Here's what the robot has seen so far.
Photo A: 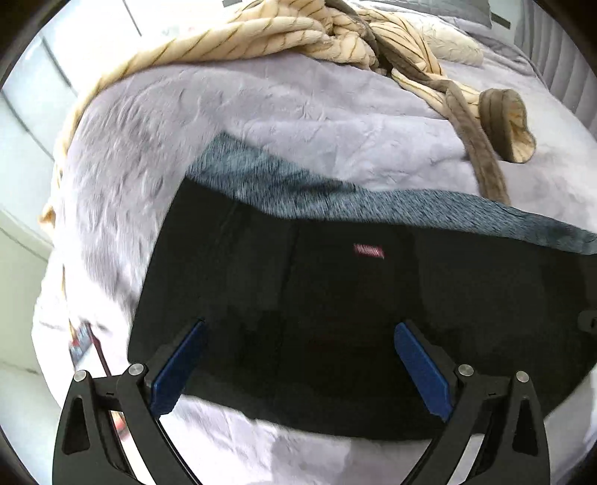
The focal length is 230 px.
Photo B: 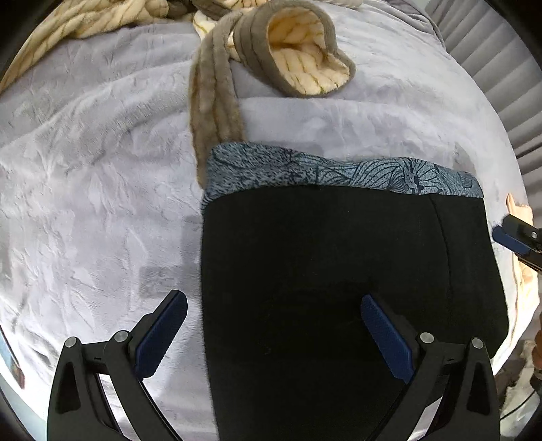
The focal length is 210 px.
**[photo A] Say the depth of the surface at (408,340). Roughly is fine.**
4 inches.

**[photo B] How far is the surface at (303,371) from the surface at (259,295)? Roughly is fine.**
2 inches.

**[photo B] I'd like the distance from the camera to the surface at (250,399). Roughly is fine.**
4 inches.

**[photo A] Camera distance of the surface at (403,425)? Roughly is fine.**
4 inches.

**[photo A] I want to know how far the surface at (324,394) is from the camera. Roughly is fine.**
4 inches.

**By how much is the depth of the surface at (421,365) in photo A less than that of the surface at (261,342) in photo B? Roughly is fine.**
1 inch.

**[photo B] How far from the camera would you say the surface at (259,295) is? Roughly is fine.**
5 inches.

